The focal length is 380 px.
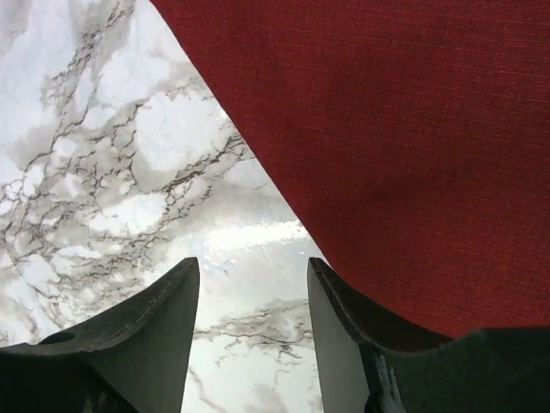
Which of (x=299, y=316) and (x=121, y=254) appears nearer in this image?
(x=299, y=316)

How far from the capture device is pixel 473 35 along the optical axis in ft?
0.485

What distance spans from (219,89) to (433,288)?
0.147 meters

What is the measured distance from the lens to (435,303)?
0.187 metres

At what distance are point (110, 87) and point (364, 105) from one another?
14.8 centimetres

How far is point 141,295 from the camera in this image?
0.339 feet

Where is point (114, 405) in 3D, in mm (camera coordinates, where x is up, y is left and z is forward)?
(-37, 30, 67)

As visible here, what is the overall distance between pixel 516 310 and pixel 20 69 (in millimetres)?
316

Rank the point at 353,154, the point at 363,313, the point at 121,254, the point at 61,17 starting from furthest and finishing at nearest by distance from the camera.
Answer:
1. the point at 121,254
2. the point at 61,17
3. the point at 353,154
4. the point at 363,313

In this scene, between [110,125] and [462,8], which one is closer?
[462,8]

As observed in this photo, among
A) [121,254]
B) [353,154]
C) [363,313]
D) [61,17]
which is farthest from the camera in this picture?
[121,254]

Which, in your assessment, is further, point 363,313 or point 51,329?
point 51,329

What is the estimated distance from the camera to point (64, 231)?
10.90 inches

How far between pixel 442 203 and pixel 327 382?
103 mm

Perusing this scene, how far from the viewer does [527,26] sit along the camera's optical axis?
0.464 feet

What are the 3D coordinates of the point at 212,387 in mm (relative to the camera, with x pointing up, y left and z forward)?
(-136, 47, 276)

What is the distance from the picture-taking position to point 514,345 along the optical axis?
0.108 feet

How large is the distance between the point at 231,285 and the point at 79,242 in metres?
0.126

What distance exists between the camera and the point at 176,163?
221 millimetres

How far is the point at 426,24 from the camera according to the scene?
0.152m

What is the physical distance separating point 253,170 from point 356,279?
80 mm

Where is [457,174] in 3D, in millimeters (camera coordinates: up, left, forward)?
(14, -80, 165)

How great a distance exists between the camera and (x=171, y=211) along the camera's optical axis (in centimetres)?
23.4
